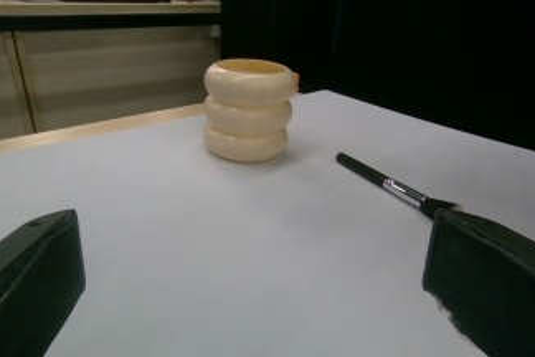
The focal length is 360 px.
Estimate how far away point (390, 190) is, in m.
0.37
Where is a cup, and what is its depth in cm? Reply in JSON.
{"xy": [251, 86], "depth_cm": 36.4}
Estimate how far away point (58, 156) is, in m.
0.41
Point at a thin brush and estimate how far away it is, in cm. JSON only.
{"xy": [428, 204], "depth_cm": 33.3}
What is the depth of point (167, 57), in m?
1.72
